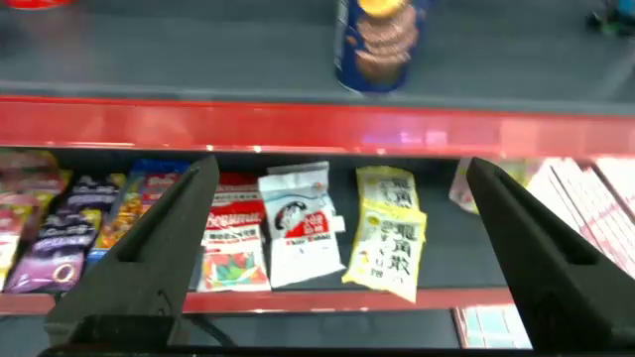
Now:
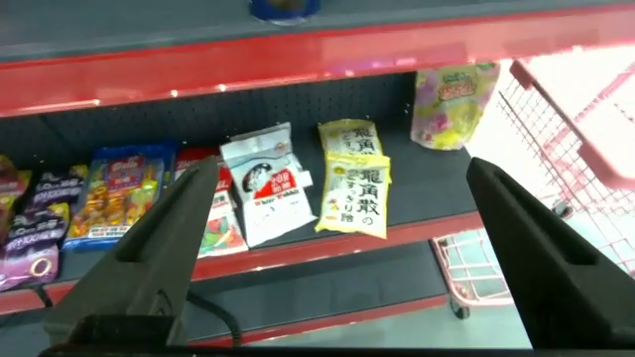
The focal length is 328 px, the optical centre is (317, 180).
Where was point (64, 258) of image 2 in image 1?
[88, 267]
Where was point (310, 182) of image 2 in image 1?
[342, 229]
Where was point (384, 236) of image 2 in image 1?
[413, 299]
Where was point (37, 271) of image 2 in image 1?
[59, 276]
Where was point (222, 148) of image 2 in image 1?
[260, 179]
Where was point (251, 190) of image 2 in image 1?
[282, 228]
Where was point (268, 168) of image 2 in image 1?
[302, 207]
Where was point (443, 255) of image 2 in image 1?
[461, 318]
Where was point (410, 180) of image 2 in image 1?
[444, 242]
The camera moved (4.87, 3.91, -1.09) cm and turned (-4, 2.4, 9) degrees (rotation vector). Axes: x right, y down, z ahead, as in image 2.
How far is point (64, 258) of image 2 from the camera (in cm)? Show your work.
In image 1: (88, 267)
Lens distortion: small
Corrected for the turn = (88, 267) rotated by (4, -2.4, -9) degrees = (87, 281)
Parallax in x = 87 - 64 = 23 px
Pixels from centre = 87 - 317 = -230 px
Depth = (focal length · move right - pixels from centre · move ahead) / parallax = (328 · 4.87 - (-230) · (-1.09)) / 23 = (1597.36 - 250.7) / 23 = 1346.66 / 23 = 58.6 cm
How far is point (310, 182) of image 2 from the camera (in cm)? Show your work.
In image 1: (342, 229)
Lens distortion: small
Corrected for the turn = (342, 229) rotated by (4, -2.4, -9) degrees = (334, 202)
Parallax in x = 334 - 310 = 24 px
Pixels from centre = 334 - 317 = 17 px
Depth = (focal length · move right - pixels from centre · move ahead) / parallax = (328 · 4.87 - 17 · (-1.09)) / 24 = (1597.36 - (-18.53)) / 24 = 1615.89 / 24 = 67.3 cm
